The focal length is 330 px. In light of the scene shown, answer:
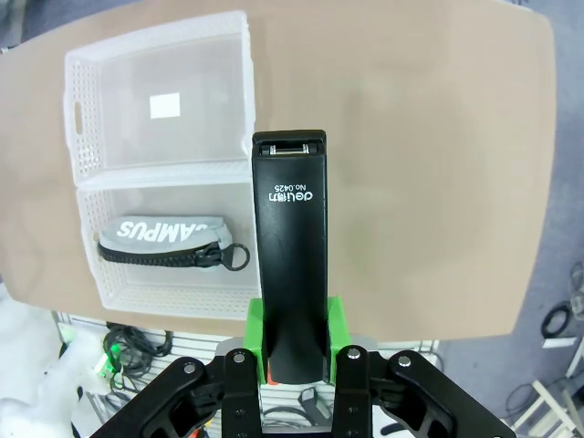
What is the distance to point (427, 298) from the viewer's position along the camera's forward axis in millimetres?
526

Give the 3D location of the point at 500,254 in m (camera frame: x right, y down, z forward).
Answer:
(0.355, 0.051, 0.491)

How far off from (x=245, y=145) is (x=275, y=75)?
0.359ft

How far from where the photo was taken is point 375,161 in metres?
0.46

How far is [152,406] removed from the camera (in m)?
0.09

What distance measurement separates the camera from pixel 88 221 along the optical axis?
45.6cm

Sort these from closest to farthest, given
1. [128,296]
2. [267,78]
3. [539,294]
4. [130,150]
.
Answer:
1. [267,78]
2. [130,150]
3. [128,296]
4. [539,294]

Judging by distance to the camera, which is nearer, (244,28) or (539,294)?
(244,28)

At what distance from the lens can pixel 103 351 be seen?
761 millimetres

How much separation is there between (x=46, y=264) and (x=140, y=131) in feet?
1.27

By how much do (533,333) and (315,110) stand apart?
6.516ft

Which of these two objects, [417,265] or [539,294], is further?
[539,294]

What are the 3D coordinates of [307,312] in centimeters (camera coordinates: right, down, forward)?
(0.6, 3.8, 14.1)

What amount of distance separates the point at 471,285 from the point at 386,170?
0.26m

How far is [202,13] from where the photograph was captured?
1.334 ft

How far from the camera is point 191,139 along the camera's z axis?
0.47 m

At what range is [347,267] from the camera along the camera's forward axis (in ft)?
1.70

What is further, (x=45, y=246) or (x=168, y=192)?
(x=45, y=246)

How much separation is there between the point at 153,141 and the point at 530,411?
2.62 metres

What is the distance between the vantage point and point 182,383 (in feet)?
0.33

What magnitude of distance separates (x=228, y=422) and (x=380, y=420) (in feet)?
2.03

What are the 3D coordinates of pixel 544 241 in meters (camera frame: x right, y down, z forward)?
(1.321, 0.090, 1.392)

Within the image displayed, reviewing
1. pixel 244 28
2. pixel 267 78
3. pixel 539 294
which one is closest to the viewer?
pixel 244 28
